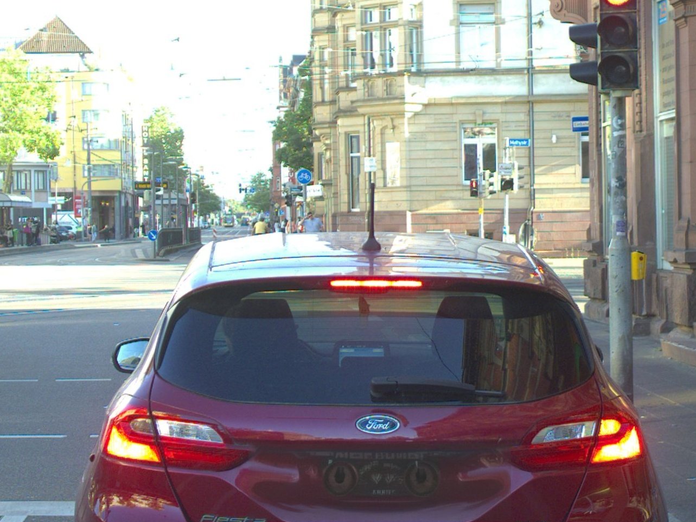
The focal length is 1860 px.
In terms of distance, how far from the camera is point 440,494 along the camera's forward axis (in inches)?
190

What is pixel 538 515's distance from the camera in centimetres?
487

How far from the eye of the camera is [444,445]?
4.81 meters

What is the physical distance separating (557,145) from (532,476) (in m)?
58.6

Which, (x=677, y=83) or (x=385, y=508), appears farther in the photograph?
(x=677, y=83)

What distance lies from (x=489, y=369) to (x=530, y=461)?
0.88 ft

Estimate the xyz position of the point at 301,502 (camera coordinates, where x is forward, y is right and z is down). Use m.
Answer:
(4.83, -0.12, 0.62)

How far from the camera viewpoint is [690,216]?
18580mm

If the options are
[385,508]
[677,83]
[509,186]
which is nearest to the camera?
[385,508]

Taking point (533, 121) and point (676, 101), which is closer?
point (676, 101)

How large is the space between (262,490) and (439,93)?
193 ft

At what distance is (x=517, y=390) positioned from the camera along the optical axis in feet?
15.9

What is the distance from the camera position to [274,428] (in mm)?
4856

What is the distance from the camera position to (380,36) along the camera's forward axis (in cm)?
6412

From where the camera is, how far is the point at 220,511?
193 inches

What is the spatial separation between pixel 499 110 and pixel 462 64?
203cm

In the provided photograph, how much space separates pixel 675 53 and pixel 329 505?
16208 millimetres

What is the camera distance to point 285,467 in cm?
492

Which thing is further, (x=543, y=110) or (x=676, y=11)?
(x=543, y=110)

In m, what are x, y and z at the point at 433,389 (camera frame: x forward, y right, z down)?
(4.90, 0.23, 0.34)

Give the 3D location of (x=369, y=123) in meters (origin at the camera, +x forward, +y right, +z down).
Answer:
(70.01, 0.81, -5.13)

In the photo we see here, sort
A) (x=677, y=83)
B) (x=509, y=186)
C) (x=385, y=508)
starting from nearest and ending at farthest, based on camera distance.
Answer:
(x=385, y=508) < (x=677, y=83) < (x=509, y=186)

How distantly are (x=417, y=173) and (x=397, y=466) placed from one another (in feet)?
193
